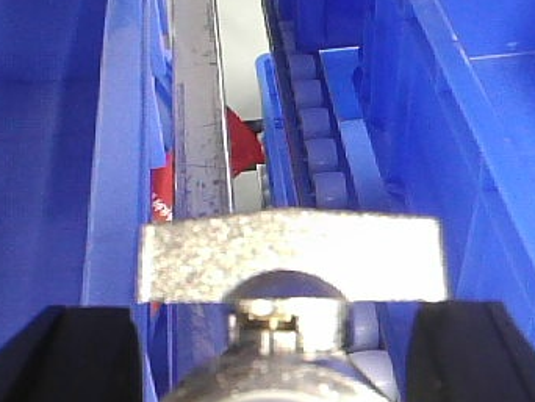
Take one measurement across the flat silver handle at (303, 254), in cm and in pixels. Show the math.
True span ≈ 4.6 cm
Edges: (139, 256), (441, 254)
Span in the image = sqrt((441 - 139)^2 + (256 - 254)^2) = 302 px
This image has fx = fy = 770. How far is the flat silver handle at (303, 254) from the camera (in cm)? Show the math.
Depth = focal length * true span / span in the image = 770 * 4.6 / 302 = 11.7 cm
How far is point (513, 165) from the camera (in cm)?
29.1
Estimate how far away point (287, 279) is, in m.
0.11
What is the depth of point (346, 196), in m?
0.55
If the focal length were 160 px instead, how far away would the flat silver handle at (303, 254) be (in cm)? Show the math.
Depth = focal length * true span / span in the image = 160 * 4.6 / 302 = 2.4 cm
